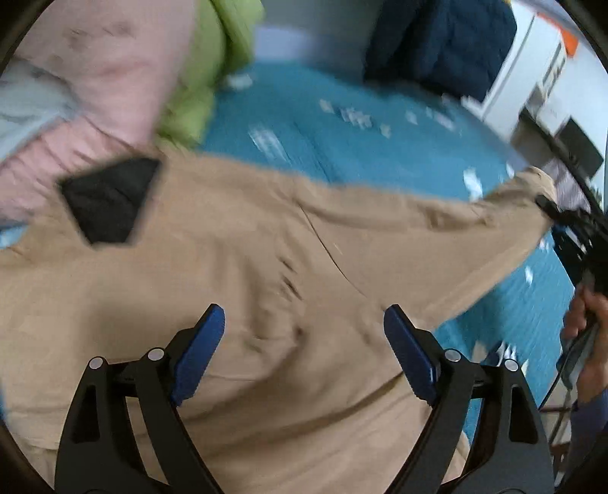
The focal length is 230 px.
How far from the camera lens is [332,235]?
23.0cm

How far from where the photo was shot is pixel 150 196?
19.3 centimetres

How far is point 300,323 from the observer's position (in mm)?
176

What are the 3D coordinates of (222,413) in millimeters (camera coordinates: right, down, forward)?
(-59, 121, 130)

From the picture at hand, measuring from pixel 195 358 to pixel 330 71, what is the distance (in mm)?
900

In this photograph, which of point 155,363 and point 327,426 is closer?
point 155,363

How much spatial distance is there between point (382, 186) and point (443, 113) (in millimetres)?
806

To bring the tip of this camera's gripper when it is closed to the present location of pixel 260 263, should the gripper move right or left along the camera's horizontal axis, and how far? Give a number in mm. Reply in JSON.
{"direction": "left", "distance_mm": 37}

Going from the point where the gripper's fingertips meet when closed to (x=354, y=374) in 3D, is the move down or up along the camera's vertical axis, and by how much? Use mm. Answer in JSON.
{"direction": "down", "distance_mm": 63}

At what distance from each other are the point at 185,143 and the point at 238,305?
0.239 m

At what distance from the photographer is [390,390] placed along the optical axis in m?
0.154

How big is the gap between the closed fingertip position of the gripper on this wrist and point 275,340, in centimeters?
5.6

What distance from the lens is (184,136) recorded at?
26.7 cm

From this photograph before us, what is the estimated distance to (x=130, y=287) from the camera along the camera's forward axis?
0.155 metres

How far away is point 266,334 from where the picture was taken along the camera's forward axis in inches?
6.59

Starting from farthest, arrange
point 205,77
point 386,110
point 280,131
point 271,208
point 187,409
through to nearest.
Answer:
point 386,110 → point 280,131 → point 205,77 → point 271,208 → point 187,409

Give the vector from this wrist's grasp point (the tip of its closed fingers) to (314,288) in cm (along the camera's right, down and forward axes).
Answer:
(0.9, 0.2, 6.5)

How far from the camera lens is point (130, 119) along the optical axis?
0.533 feet

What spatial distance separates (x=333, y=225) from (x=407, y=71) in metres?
0.613

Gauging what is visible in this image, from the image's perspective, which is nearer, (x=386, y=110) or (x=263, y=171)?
(x=263, y=171)

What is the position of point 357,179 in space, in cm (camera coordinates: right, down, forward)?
(7.8, -9.6, 33.0)

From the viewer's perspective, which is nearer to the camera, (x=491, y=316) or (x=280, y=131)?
(x=491, y=316)

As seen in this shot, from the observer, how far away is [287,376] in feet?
0.497

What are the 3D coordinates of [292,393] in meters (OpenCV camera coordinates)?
(-0.008, 0.107, 0.145)

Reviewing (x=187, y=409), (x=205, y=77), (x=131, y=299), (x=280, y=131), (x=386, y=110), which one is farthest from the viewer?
(x=386, y=110)

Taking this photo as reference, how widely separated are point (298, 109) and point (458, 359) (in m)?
0.482

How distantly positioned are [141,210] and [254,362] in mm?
171
